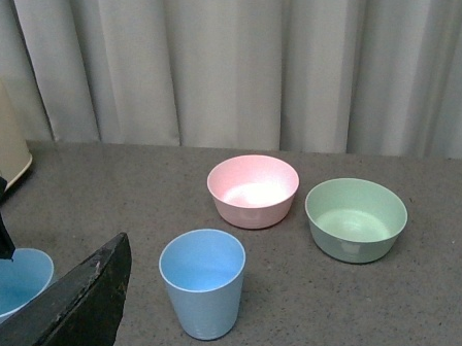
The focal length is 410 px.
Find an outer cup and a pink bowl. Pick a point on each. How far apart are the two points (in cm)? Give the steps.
Outer cup: at (202, 280), depth ≈ 41.7 cm
Pink bowl: at (252, 189), depth ≈ 58.5 cm
Gap in the image plane ≈ 9.1 cm
Depth gap = 58.5 - 41.7 = 16.8 cm
Straight-line distance = √(gap in the image plane² + depth gap²) = √(9.1² + 16.8²) = 19.1 cm
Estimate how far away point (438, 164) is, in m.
0.656
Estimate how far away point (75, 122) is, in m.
0.689
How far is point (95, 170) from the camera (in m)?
0.638
